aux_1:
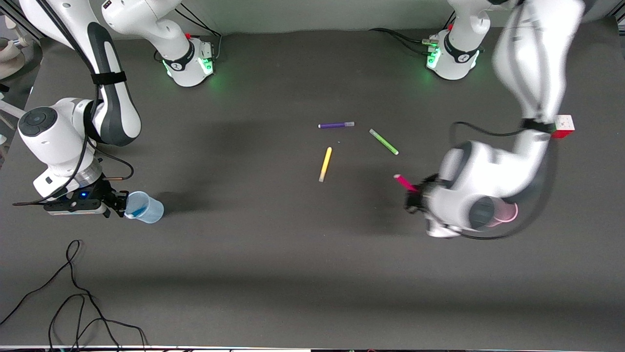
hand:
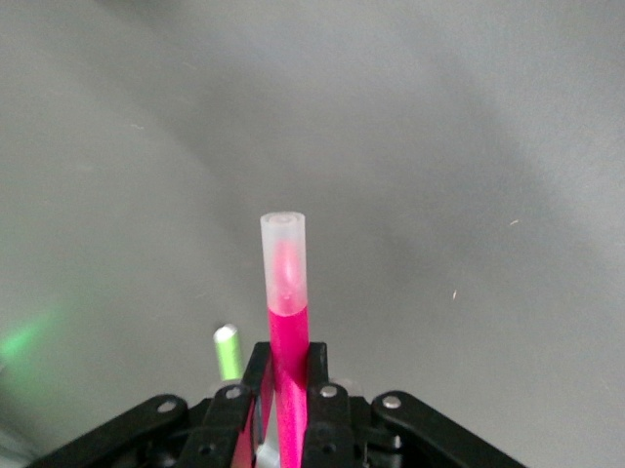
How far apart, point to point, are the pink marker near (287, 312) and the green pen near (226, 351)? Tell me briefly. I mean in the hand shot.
Just about 27.0 centimetres.

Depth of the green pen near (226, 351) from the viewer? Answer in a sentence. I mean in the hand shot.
I'd say 38.6 centimetres.

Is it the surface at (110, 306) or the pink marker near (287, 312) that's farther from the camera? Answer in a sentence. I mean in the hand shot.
The surface at (110, 306) is further.

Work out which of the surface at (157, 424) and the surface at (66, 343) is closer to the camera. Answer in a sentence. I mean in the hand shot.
The surface at (157, 424) sits closer.

